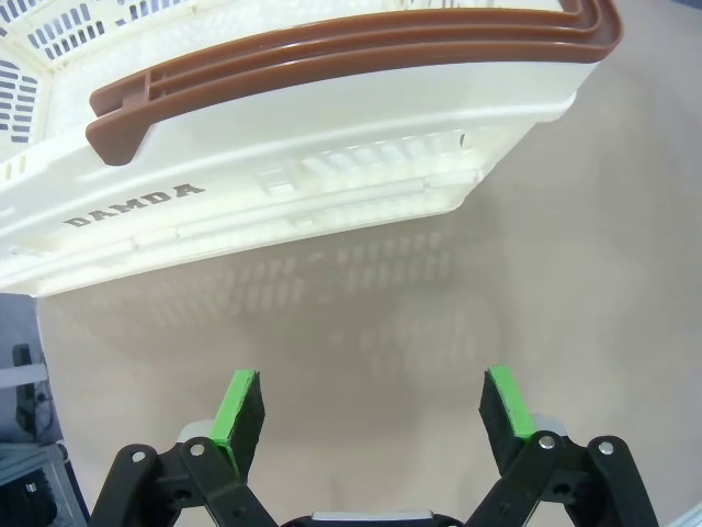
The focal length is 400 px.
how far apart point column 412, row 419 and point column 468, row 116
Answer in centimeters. 22.0
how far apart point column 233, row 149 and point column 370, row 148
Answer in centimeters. 5.8
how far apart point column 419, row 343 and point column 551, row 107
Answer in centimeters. 19.4
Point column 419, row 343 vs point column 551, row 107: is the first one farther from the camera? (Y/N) Y.
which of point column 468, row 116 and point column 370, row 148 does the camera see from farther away point column 370, row 148
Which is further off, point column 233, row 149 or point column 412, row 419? point column 412, row 419
